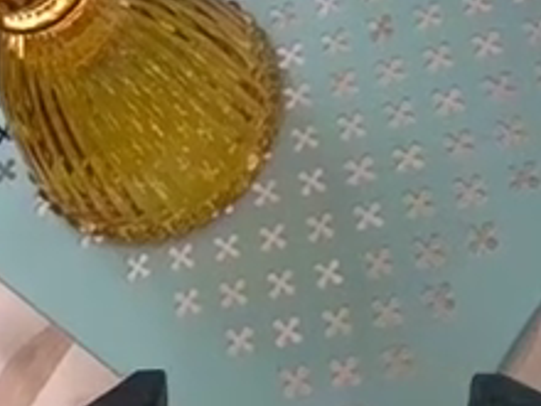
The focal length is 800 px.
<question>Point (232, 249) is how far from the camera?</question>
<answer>189 millimeters.</answer>
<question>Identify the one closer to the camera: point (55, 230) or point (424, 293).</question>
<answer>Point (424, 293).</answer>
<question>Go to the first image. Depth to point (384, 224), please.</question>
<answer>181 millimeters.</answer>
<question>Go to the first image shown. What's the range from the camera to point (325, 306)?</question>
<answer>178 millimeters.</answer>
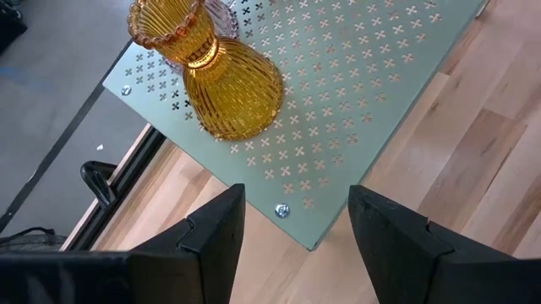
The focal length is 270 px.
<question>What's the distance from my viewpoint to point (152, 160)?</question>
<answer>388 millimeters.</answer>
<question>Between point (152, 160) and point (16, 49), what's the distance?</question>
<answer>2429 millimeters.</answer>
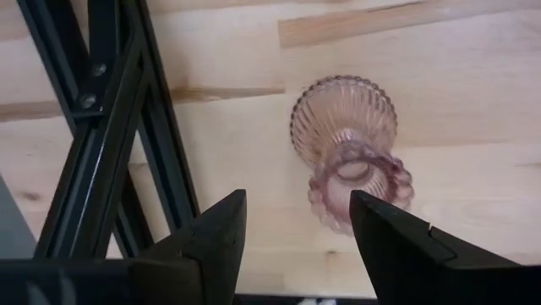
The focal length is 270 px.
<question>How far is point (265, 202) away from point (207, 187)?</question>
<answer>52 millimeters.</answer>
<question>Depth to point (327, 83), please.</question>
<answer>183 millimeters.</answer>
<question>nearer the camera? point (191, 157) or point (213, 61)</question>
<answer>Point (213, 61).</answer>
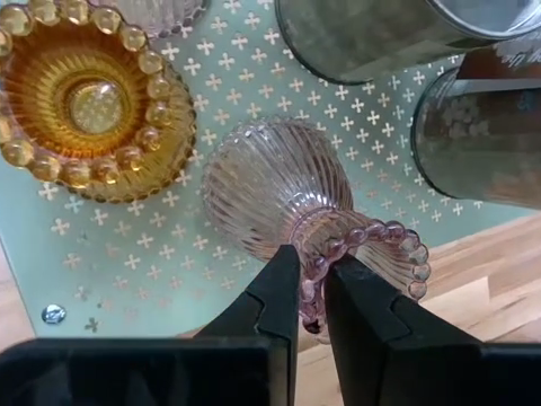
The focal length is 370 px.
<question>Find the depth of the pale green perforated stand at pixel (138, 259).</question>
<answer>171 millimeters.</answer>
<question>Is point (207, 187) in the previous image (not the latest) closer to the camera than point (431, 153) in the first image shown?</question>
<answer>Nope.</answer>
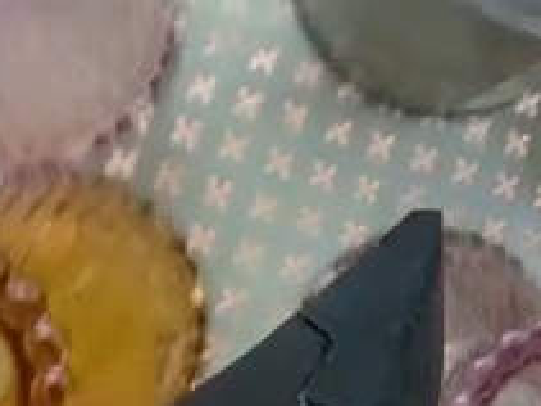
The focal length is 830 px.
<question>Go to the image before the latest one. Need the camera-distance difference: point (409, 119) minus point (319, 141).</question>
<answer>51 millimeters.</answer>
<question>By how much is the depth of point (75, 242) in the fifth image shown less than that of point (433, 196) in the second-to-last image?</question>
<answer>41 millimeters.</answer>
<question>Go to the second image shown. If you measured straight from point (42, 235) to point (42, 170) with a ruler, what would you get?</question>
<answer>421 millimeters.</answer>
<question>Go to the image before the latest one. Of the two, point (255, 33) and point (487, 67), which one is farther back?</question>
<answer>Point (255, 33).</answer>
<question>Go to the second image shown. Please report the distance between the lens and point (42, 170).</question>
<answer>1632 millimeters.</answer>
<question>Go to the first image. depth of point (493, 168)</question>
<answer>179 millimeters.</answer>
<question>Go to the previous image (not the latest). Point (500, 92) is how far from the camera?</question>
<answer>149 millimeters.</answer>
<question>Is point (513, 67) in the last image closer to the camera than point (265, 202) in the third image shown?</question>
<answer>Yep.</answer>
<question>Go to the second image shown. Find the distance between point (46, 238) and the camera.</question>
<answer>1411 millimeters.</answer>
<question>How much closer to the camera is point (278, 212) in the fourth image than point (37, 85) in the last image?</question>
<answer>59 millimeters.</answer>
